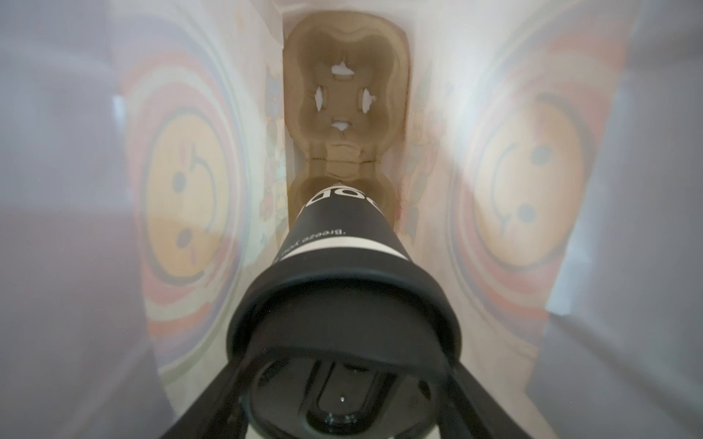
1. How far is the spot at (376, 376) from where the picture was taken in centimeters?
7.0 cm
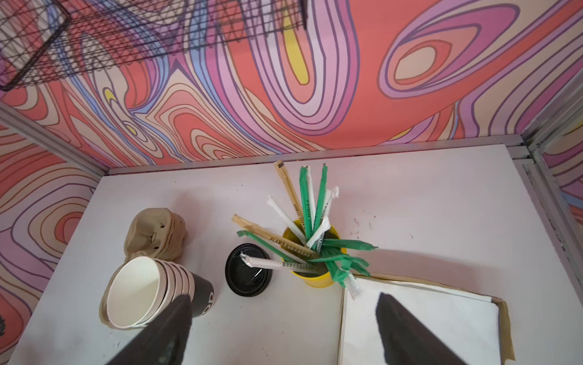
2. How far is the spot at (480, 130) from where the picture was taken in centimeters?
50.3 cm
